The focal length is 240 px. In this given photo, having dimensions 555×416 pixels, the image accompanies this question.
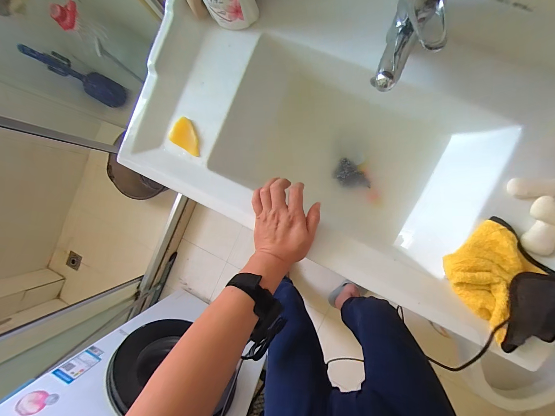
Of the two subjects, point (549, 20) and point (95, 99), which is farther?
point (95, 99)

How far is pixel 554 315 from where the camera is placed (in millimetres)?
350

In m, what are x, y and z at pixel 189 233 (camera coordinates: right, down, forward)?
(-0.518, 0.151, 1.408)

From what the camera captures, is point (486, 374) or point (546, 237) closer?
point (546, 237)

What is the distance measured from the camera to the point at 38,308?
1.675 metres

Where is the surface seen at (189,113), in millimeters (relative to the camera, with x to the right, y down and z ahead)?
(-174, -185, 470)

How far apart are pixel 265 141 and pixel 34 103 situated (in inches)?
22.72

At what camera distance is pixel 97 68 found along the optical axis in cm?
114.0

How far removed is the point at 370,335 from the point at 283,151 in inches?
22.03

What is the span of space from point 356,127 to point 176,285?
137.1 centimetres

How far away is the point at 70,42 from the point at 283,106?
3.858 ft

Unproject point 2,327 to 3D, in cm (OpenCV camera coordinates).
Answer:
(-159.0, 69.0, 138.4)

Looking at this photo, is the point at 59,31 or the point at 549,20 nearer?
the point at 549,20

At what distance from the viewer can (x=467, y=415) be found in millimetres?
1199

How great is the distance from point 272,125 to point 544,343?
0.570 meters

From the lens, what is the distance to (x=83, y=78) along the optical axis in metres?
1.173

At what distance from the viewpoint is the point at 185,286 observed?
55.79 inches

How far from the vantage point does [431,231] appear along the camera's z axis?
0.523 m

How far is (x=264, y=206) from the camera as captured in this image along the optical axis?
404 mm

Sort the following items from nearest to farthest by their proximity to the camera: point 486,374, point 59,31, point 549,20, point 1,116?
point 549,20 < point 1,116 < point 486,374 < point 59,31

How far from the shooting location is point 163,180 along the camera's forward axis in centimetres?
45.6

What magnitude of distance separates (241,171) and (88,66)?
1.210 metres

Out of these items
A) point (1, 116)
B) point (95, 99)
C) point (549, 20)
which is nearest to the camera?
point (549, 20)
